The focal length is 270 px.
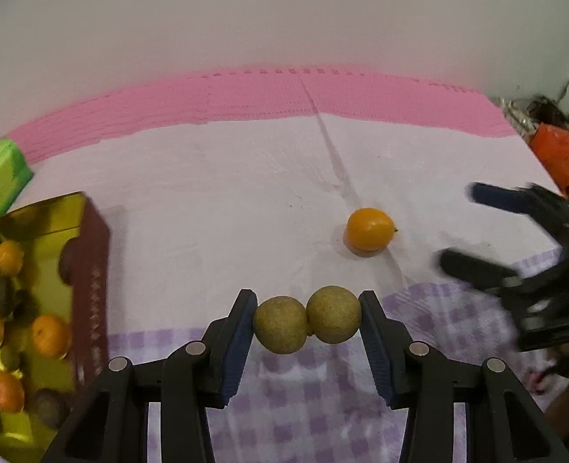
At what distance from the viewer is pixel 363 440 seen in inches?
5.69

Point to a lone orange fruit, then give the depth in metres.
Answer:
[369,231], 0.211 metres

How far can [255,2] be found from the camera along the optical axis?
0.297m

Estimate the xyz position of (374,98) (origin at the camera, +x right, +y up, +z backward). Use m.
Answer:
(0.141, 0.214, -0.380)

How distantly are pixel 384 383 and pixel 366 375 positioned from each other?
123 mm

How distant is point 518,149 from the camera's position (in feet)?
1.211

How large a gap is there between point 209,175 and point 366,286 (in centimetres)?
18.4

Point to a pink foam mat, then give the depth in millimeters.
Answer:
[305,95], 360 millimeters

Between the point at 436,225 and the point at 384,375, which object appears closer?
the point at 384,375

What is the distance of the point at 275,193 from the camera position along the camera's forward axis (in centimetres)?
25.8

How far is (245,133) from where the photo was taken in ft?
1.001

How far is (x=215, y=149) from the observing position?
11.24 inches

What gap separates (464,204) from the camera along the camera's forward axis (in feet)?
0.906

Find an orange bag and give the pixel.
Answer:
(564, 156)

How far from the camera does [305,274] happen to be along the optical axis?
216 millimetres

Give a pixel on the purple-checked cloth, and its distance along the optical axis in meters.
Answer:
[305,425], 0.151 meters

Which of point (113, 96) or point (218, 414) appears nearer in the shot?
point (218, 414)

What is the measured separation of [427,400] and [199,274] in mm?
189

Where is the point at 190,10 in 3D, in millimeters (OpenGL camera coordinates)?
(-149, 326, -285)

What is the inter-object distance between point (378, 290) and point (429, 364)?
6.04 inches

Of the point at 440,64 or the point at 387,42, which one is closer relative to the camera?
the point at 387,42
